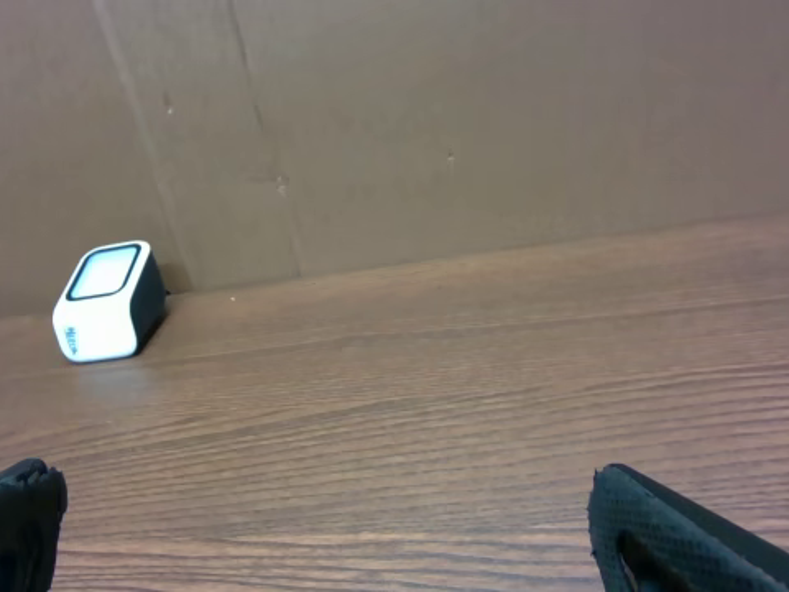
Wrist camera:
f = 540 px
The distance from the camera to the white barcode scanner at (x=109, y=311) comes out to 54.3 cm.
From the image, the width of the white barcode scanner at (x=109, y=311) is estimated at 12.1 cm.
